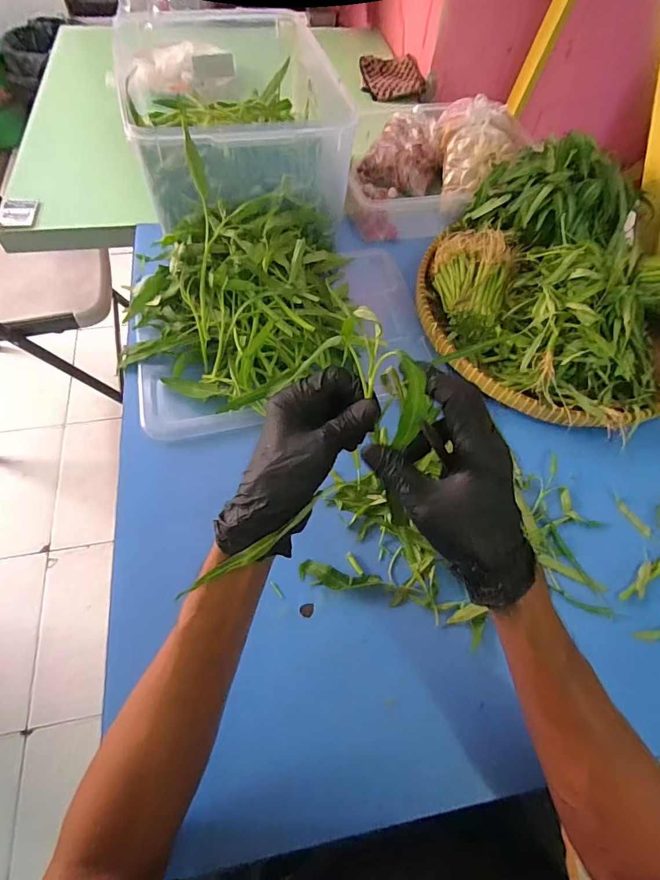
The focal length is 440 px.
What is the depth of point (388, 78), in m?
0.93
